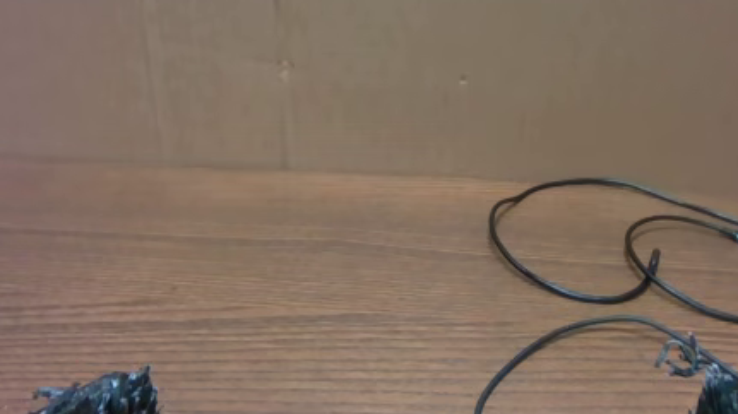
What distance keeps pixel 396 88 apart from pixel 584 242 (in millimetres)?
252

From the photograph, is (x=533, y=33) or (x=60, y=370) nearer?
(x=60, y=370)

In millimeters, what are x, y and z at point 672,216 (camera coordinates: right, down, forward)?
(311, 10, 540)

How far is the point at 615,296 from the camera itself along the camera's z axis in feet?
1.35

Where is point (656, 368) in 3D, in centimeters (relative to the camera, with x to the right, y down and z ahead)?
(19.0, 10.7, 34.9)

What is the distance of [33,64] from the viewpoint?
2.102ft

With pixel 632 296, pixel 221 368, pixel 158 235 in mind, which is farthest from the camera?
pixel 158 235

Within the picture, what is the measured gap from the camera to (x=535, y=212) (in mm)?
551

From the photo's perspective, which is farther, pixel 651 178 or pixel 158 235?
pixel 651 178

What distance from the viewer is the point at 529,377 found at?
347 millimetres

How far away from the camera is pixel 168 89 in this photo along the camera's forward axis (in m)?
0.63

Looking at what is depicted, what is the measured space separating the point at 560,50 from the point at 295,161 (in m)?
0.31

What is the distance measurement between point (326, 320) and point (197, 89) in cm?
34.2

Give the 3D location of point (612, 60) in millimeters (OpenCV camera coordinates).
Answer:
(251, -151, 546)

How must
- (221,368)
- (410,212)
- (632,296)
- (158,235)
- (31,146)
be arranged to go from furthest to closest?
(31,146) > (410,212) > (158,235) > (632,296) > (221,368)

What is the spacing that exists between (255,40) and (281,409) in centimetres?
39.8

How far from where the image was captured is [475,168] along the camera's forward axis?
620 millimetres

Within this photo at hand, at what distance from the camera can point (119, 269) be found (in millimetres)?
472

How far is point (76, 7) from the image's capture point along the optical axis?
60.6 centimetres

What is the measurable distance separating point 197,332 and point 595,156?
0.44 m

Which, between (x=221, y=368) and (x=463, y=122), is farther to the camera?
(x=463, y=122)

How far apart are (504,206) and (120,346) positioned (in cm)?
36.4

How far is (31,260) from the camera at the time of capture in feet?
1.59
